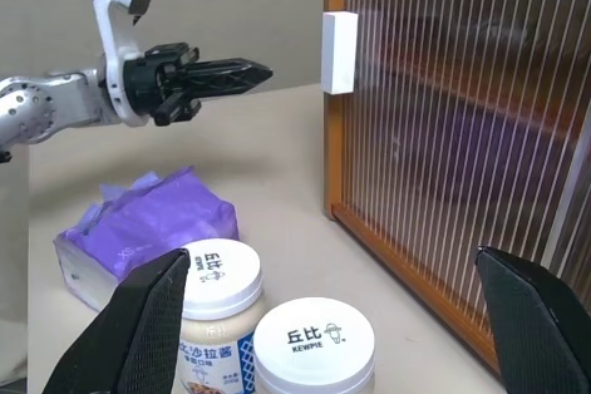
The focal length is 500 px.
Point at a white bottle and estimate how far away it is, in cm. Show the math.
Pixel: (313, 343)
Edge pixels: (256, 390), (373, 390)
Apparent size = 373 − 256 = 117 px
True size ≈ 5.2 cm
Distance from the camera = focal length × true size ÷ apparent size = 500 × 5.2 ÷ 117 = 22.2 cm
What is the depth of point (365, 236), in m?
0.412
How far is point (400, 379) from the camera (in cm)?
31.1
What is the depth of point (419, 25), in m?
0.292
